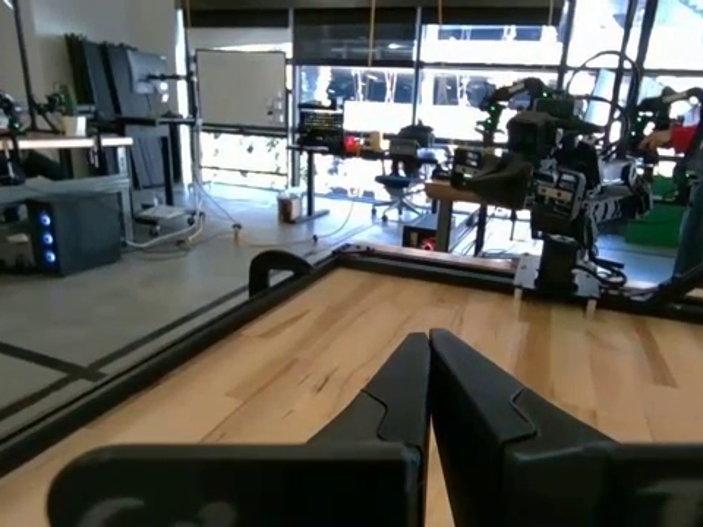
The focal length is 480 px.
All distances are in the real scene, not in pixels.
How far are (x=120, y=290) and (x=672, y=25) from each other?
4553mm

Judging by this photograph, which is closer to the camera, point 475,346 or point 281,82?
point 475,346

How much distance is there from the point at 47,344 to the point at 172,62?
11.345ft

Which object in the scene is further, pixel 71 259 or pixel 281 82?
pixel 281 82

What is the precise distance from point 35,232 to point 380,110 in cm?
293.7

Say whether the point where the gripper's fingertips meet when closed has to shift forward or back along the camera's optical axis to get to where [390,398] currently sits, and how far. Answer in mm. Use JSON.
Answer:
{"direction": "back", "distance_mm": 38}

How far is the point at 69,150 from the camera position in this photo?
3.471m

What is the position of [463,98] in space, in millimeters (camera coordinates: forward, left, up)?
(4259, -1025, 1497)

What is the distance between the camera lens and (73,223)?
311.9 cm

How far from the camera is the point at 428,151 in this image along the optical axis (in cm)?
383.0

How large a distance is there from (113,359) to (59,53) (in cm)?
317.0

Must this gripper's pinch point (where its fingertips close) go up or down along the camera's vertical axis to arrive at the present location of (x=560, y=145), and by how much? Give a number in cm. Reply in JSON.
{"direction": "up", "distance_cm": 17.9}

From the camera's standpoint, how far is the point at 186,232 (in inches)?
153.22

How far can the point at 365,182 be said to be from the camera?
4.905 meters

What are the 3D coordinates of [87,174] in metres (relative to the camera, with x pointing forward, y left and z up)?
(3.643, 1.953, 0.657)

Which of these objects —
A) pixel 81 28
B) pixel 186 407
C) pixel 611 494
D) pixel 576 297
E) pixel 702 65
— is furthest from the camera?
pixel 81 28

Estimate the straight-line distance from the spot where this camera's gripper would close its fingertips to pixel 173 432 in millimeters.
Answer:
350

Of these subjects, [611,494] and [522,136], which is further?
[522,136]

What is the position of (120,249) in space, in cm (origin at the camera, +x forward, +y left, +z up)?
(350.5, 164.5, 9.9)

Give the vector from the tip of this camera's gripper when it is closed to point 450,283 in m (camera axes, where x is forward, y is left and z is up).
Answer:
(0.663, -0.146, -0.013)

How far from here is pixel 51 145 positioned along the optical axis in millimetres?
3003

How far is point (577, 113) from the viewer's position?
2.010 feet

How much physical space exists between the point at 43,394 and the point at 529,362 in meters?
1.961

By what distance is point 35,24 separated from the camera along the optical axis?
12.662 feet

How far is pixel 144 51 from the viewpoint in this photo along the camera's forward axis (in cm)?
458.6

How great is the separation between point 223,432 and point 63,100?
12.539 ft

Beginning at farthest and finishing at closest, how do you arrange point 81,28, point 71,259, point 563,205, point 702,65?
point 81,28
point 702,65
point 71,259
point 563,205
